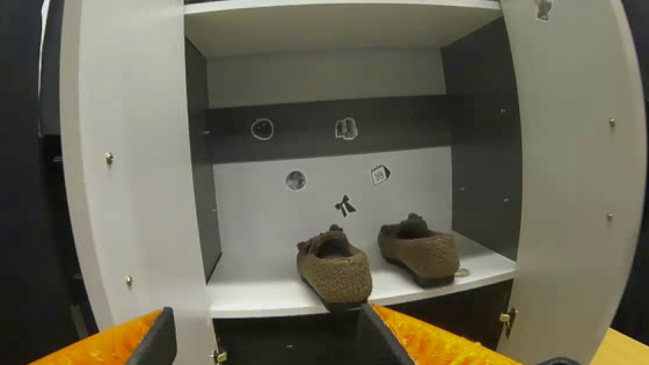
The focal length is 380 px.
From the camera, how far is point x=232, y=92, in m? 0.677 m
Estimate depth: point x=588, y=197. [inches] 14.7 in
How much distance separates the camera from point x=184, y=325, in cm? 35.2 cm
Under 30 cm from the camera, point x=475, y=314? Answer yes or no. no
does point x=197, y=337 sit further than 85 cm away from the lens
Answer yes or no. no
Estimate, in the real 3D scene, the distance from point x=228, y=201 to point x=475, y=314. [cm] 53.9 cm
